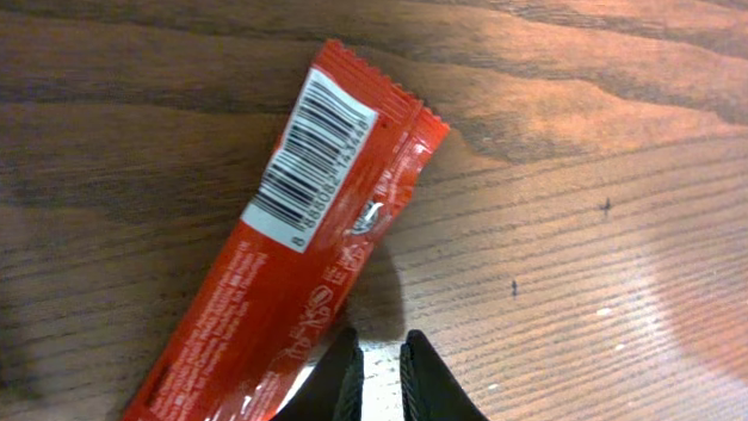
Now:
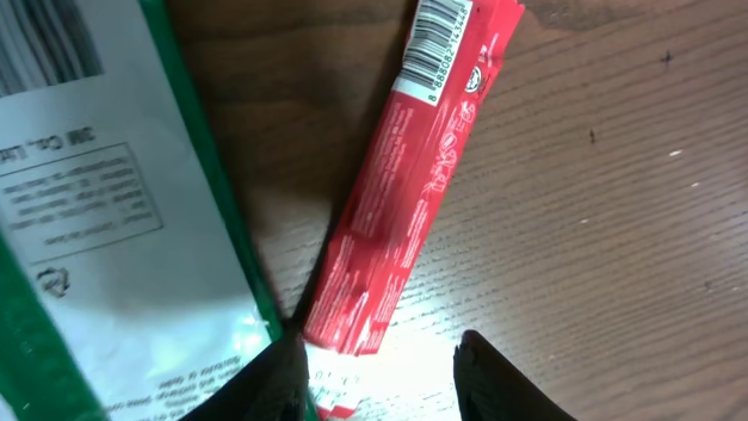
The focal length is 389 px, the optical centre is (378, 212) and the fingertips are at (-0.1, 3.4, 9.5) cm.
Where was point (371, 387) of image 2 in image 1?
out of view
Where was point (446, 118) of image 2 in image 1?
[318, 268]
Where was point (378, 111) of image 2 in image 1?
[223, 239]
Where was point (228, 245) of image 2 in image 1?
out of view
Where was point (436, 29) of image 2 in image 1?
[315, 145]
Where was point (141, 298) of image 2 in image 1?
out of view
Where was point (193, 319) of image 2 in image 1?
out of view
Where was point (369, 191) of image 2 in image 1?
[184, 362]
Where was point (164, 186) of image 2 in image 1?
out of view
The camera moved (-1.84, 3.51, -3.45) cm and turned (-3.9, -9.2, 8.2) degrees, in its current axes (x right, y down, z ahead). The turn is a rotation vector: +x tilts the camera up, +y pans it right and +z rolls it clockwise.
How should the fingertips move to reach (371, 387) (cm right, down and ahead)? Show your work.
Match in image 1: out of view, so can't triangulate
Depth by eye ≈ 14.7 cm
Right of the camera = (x − centre x) × depth / focal length = (371 − 378) × 14.7 / 389 = -0.3 cm
Down from the camera = (y − centre y) × depth / focal length = (387 − 212) × 14.7 / 389 = 6.6 cm
From the fingertips = (right, down, depth) − fingertips = (-0.3, 6.6, 14.7) − (-0.1, 3.4, 9.5) = (-0.2, 3.2, 5.2) cm
Would closing now pinch that exact spot? no
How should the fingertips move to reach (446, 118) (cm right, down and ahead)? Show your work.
Match in image 1: (318, 268)
Lens distortion: small
Without the rotation = (318, 268) rotated by (3.9, 9.2, -8.2) degrees = (388, 244)
Shift in y = 244 − 118 = 126 px
Pixels from centre = 244 − 212 = 32 px
Depth = (focal length × move down − pixels from centre × move ahead) / shift = (389 × 3.51 − 32 × (-3.45)) / 126 = (1365.39 − (-110.4)) / 126 = 1475.79 / 126 = 11.7 cm
Right of the camera = (x − centre x) × depth / focal length = (446 − 378) × 11.7 / 389 = 2.0 cm
Down from the camera = (y − centre y) × depth / focal length = (118 − 212) × 11.7 / 389 = -2.8 cm
From the fingertips = (right, down, depth) − fingertips = (2.0, -2.8, 11.7) − (-0.1, 3.4, 9.5) = (2.1, -6.2, 2.2) cm
Would closing now pinch that exact spot? no
